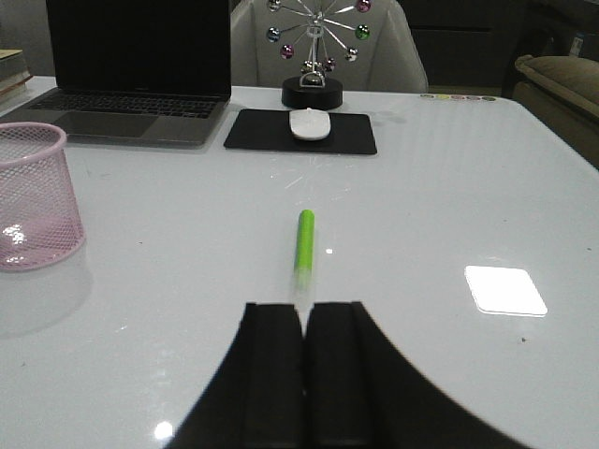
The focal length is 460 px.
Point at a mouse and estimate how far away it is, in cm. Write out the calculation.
Position in the image: (310, 124)
Opposite edges: (289, 124), (330, 124)
Apparent size = 330 - 289 = 41 px
True size: about 5.8 cm
Distance from the camera = focal length * true size / apparent size = 460 * 5.8 / 41 = 65.1 cm
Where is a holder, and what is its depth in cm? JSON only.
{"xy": [36, 196], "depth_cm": 36.7}
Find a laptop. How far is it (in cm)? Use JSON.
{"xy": [138, 70], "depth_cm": 78.0}
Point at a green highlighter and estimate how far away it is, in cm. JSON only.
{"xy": [303, 246], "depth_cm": 40.8}
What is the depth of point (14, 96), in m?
0.77
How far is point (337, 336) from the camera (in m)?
0.10
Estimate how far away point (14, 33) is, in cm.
109.2
